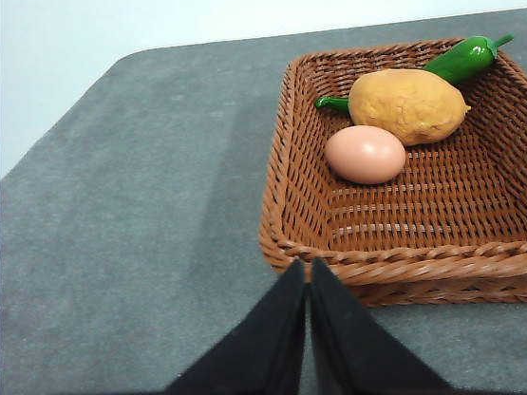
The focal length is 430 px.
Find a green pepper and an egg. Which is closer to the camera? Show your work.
Green pepper: pixel (461, 56), depth: about 37.3 cm
Egg: pixel (365, 153), depth: about 30.5 cm
Comparison: 30.5 < 37.3
Closer to the camera: egg
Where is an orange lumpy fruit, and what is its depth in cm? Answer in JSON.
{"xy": [408, 103], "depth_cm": 32.8}
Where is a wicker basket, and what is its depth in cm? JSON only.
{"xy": [423, 257], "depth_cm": 19.4}
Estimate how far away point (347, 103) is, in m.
0.40
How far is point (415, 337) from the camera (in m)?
0.23
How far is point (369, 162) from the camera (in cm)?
30.4
